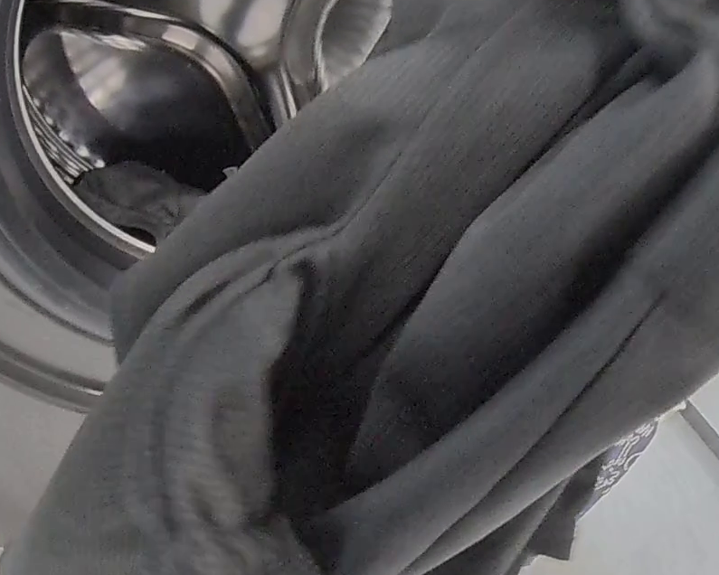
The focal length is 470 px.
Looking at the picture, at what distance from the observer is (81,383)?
0.30 meters

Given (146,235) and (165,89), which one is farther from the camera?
(165,89)

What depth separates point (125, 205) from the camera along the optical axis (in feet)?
1.13

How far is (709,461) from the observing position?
167.1 centimetres

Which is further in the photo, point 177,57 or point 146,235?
point 177,57

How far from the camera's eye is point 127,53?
1.459 ft

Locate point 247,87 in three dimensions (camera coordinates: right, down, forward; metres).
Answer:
(-0.122, -0.204, 0.485)

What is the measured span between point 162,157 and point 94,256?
264 millimetres

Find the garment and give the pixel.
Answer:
(458, 255)

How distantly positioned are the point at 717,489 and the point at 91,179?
219.5 cm

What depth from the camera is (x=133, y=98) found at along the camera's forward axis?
0.48 m

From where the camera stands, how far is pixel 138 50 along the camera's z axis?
444 mm

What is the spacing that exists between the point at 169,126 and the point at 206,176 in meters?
0.07

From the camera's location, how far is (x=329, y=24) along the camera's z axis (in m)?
0.47

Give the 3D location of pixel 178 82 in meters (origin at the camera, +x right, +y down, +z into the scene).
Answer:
(-0.192, -0.206, 0.475)

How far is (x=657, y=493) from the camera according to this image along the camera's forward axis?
45.10 inches

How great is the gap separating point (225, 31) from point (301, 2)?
0.254ft
